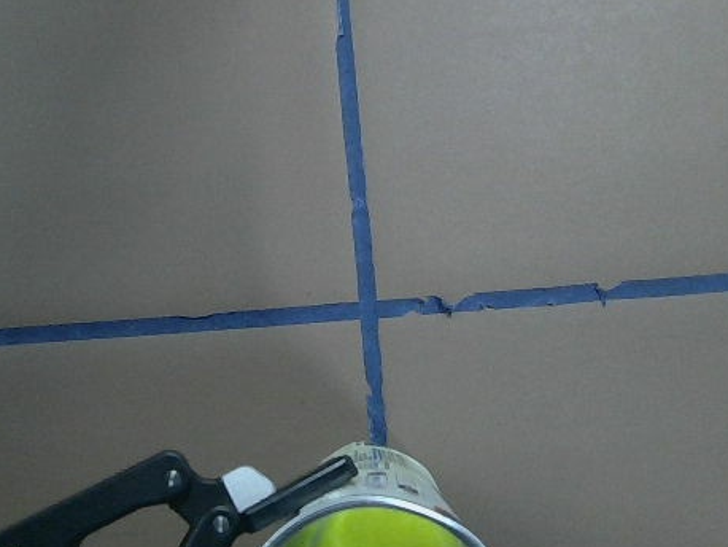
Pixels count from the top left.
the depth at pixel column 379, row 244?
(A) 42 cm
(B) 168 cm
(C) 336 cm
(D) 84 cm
A
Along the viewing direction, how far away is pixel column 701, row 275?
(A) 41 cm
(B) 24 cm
A
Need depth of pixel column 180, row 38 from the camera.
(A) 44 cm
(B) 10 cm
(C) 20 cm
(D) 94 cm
A
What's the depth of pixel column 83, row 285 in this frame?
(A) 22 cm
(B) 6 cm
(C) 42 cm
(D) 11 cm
C
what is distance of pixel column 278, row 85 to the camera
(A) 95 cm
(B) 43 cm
B
